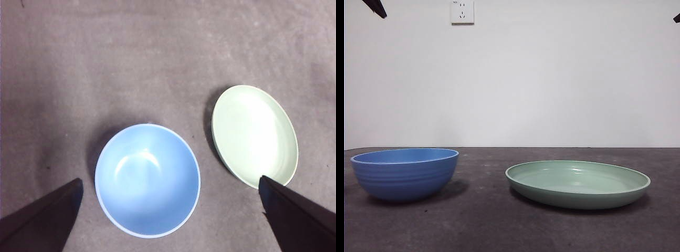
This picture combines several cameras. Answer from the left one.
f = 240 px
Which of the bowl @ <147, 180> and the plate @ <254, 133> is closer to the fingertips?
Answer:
the bowl
